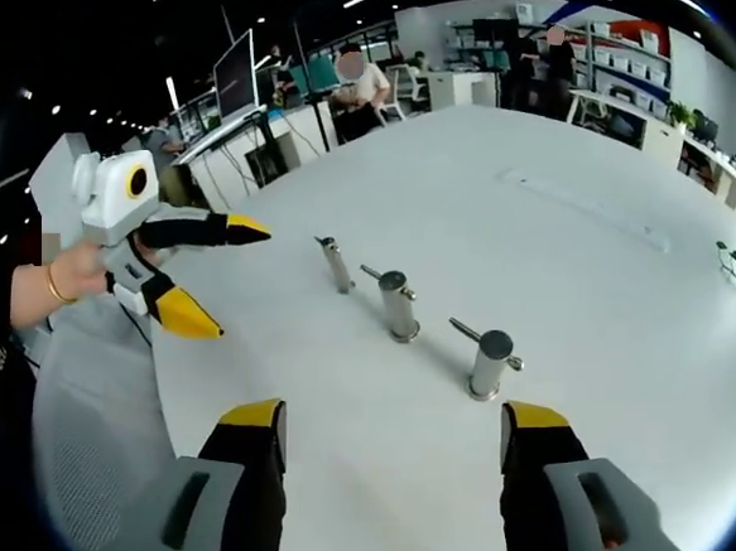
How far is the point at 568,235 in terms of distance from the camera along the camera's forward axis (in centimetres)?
25.7

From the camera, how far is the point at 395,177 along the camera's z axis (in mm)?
442

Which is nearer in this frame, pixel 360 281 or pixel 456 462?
pixel 456 462

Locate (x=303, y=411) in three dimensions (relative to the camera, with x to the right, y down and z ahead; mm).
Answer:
(-53, 109, 191)

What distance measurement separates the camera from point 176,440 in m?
0.18

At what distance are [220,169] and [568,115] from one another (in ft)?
10.84

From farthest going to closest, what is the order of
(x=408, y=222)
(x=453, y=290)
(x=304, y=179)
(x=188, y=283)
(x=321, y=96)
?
(x=321, y=96) > (x=304, y=179) > (x=188, y=283) > (x=408, y=222) > (x=453, y=290)

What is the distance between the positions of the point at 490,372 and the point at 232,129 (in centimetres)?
70.6

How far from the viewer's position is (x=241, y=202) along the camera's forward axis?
54.4 cm

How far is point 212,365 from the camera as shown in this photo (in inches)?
9.54

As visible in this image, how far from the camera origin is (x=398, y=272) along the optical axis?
182 millimetres

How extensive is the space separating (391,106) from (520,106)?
7.458ft

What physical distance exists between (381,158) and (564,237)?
392mm

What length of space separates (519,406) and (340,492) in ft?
0.45

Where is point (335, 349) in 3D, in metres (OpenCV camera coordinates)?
(-0.029, 0.065, 0.227)

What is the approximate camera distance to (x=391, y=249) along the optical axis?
30.5cm

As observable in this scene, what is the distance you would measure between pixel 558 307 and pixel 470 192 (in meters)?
0.22

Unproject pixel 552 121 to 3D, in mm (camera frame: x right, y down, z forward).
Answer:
(600, -522, 616)

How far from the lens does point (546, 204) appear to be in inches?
12.06

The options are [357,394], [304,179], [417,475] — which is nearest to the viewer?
[417,475]

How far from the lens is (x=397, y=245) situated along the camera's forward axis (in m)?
0.31

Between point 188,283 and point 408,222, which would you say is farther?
point 188,283
